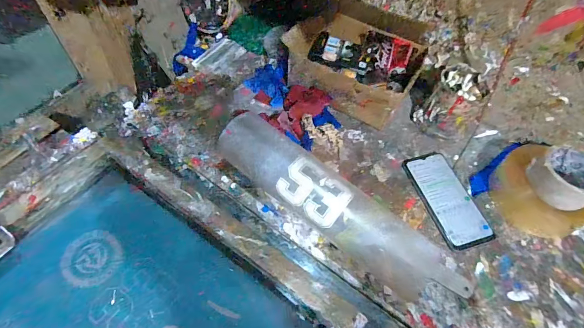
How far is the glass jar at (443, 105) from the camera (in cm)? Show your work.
Opposite edges: (470, 65), (418, 128)
True size across the view ≈ 13.9 cm
Apparent size = sqrt((470 - 418)^2 + (128 - 65)^2) = 82 px
Focal length ≈ 340 px
Distance from the camera = focal length * true size / apparent size = 340 * 13.9 / 82 = 57.6 cm
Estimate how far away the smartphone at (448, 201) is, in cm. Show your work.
Opposite edges: (420, 155), (476, 246)
True size across the view ≈ 16.5 cm
Apparent size = sqrt((476 - 420)^2 + (246 - 155)^2) = 107 px
Distance from the camera = focal length * true size / apparent size = 340 * 16.5 / 107 = 52.4 cm
